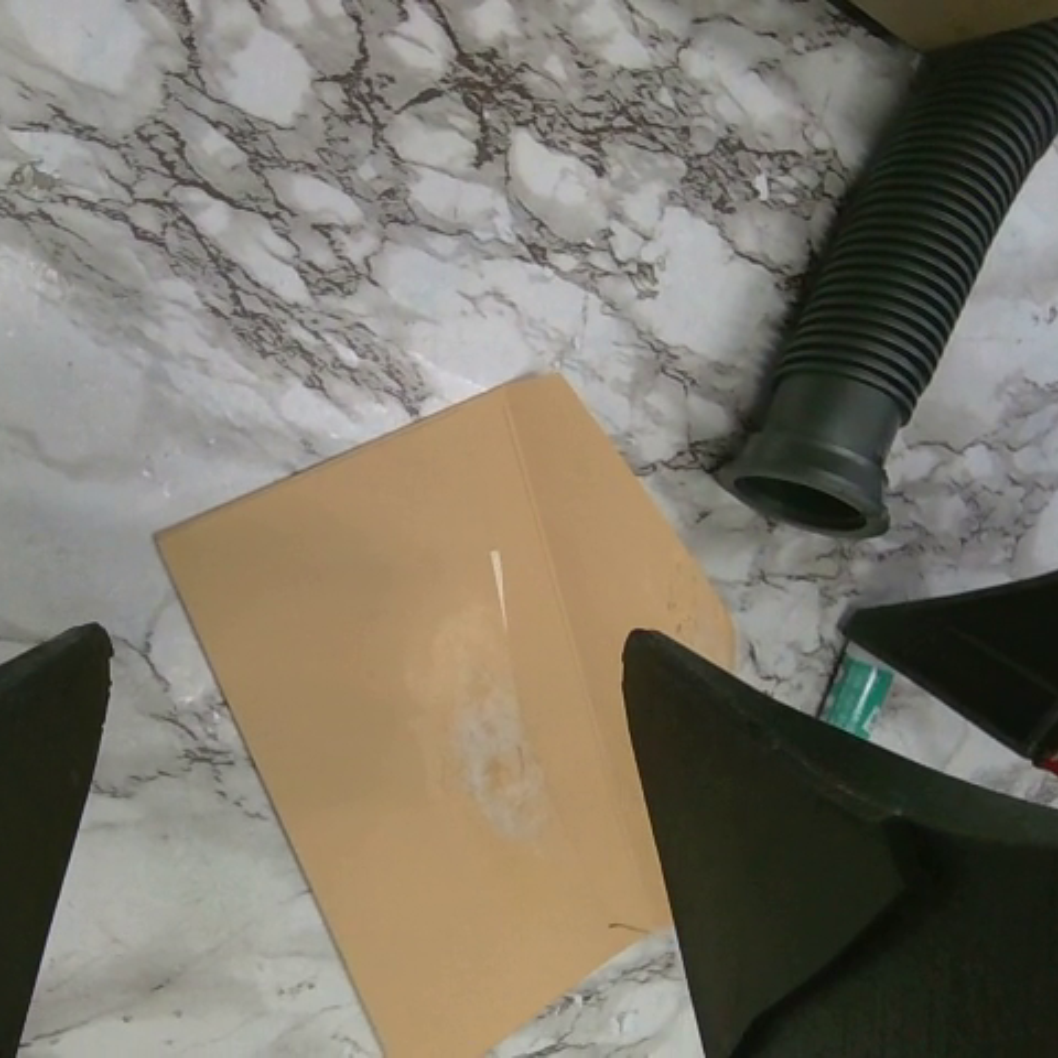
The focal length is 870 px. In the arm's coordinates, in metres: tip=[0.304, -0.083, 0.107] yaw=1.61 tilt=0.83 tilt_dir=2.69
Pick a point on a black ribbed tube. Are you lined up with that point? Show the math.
Black ribbed tube: pixel (992, 100)
Where the gripper would land if lowered vertically: (219, 559)
Gap right in the picture ~ 0.248 m
Gap up in the picture ~ 0.137 m
Picture right, in the arm's axes = (cos(yaw), sin(yaw)) = (cos(1.61), sin(1.61)) = (-0.039, 0.999)
Picture up, in the arm's axes = (-sin(yaw), cos(yaw)) = (-0.999, -0.039)
Move = gap right * picture right + gap up * picture up = 0.248 * (-0.039, 0.999) + 0.137 * (-0.999, -0.039) = (-0.147, 0.242) m
Target = tip + move = (0.304, -0.083) + (-0.147, 0.242) = (0.157, 0.159) m
Length of the move = sqrt((-0.147)**2 + 0.242**2) = 0.283 m
Lined up (within 0.02 m)? 0.283 >= 0.02, so no
